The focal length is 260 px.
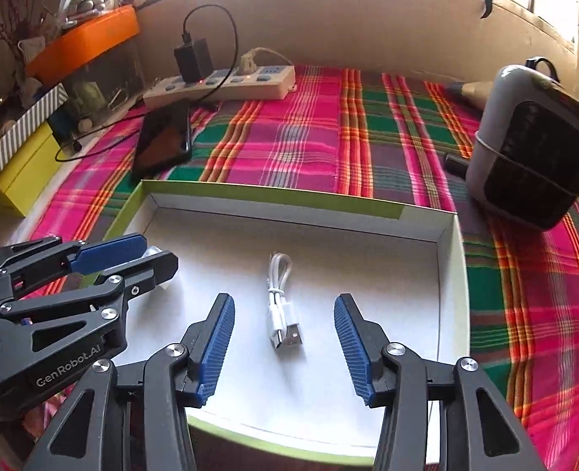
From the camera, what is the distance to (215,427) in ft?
0.30

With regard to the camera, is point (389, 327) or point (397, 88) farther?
point (397, 88)

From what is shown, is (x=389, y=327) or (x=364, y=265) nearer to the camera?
(x=389, y=327)

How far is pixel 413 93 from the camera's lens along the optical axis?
1.025 feet

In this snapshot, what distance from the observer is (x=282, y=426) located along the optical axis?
4.51 inches

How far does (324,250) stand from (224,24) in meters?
0.47

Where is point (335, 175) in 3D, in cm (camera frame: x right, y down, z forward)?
(4.0, -5.2, 21.7)

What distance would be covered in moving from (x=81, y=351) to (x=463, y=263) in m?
0.18

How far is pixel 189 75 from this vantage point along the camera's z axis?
322 millimetres

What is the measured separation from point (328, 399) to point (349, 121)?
0.27 meters

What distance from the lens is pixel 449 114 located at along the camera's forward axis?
279 mm

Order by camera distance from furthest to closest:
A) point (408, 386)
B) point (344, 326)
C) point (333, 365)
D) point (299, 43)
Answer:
point (299, 43)
point (333, 365)
point (344, 326)
point (408, 386)

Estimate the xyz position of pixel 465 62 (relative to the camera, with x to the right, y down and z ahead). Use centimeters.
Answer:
(31.9, -30.8, 30.1)

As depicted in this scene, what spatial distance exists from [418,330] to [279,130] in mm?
230

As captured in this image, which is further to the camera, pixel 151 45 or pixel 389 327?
pixel 151 45

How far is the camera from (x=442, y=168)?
0.22m

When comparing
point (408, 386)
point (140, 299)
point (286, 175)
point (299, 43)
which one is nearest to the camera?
point (408, 386)

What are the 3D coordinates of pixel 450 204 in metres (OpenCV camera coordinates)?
(0.139, -0.026, 0.191)

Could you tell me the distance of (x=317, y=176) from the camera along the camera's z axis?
218mm

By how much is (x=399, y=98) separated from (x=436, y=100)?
6.5cm

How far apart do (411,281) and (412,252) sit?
0.072 ft

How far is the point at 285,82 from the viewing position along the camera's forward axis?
0.30 m

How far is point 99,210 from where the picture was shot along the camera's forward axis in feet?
0.74
